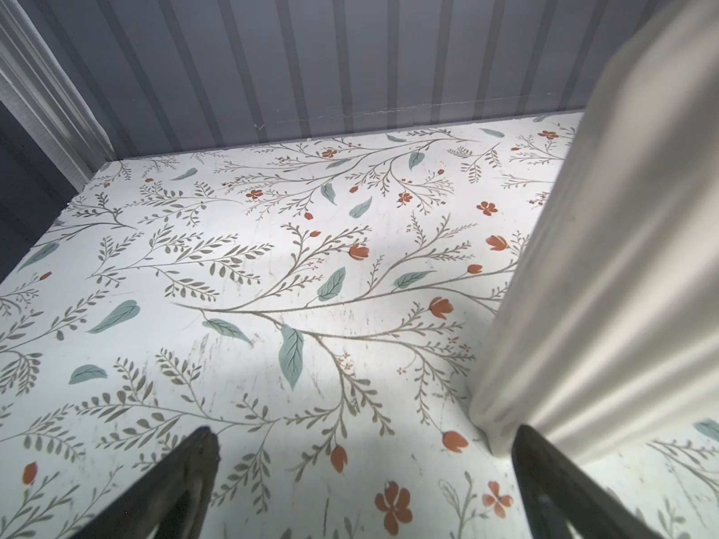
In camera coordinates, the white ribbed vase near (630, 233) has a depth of 2.1 in.
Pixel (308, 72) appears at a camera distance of 13.3 in.
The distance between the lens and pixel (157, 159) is 13.5 in.
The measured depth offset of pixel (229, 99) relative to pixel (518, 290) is 10.2 in.
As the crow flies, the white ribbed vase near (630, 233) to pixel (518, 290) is 1.5 in.
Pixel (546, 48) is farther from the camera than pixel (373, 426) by 7.1 in.
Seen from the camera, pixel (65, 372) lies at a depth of 7.2 in.
